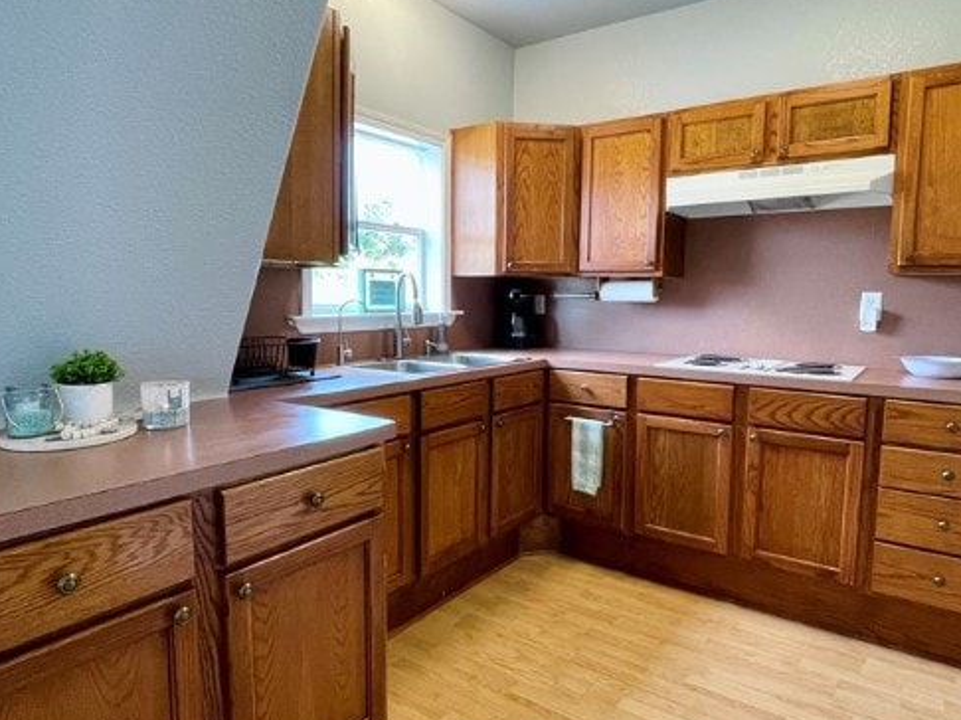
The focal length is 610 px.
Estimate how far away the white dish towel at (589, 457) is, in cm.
275.2
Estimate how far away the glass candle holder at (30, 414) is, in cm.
125.8
